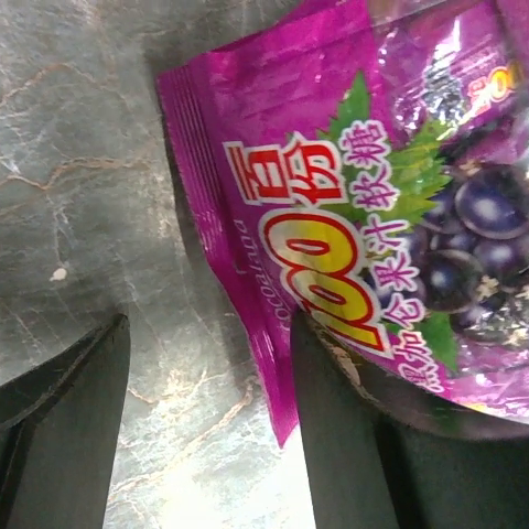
- How much distance separates the camera from the purple candy bag at (382,225)?
- 0.113 metres
- side-to-side offset of the purple candy bag at (382,225) from fingertips
- 0.042 metres to the right
